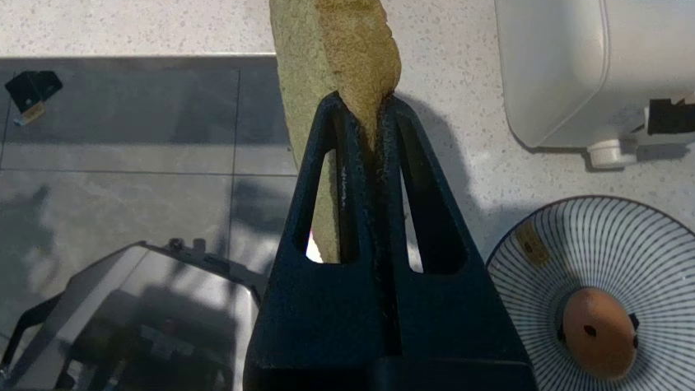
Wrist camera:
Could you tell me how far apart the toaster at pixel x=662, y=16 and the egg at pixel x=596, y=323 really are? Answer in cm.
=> approx. 20.0 cm
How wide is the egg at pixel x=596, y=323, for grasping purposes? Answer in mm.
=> approx. 44 mm
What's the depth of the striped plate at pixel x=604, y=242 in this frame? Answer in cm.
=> approx. 39.0 cm
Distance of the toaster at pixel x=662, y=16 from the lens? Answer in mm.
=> approx. 266 mm
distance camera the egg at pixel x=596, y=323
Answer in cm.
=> approx. 34.6 cm
